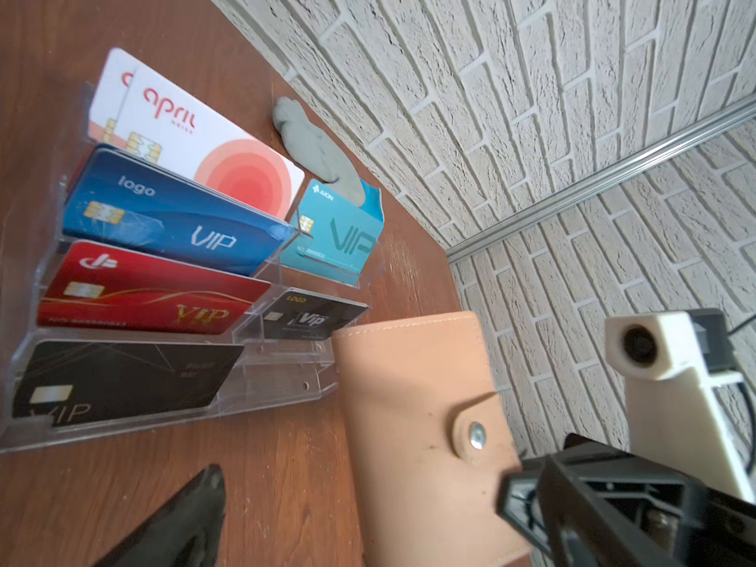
Operator: If a tool sits on the right side of the blue card at pixel (x=137, y=207) in the camera's view and pushes it sideways, will the blue card at pixel (x=137, y=207) move away from the gripper?
Robot: yes
Operator: Would a small leftward step of the gripper, as seen by the wrist camera, shrink its side-to-side gap to the black VIP credit card at pixel (x=87, y=381)?
Robot: yes
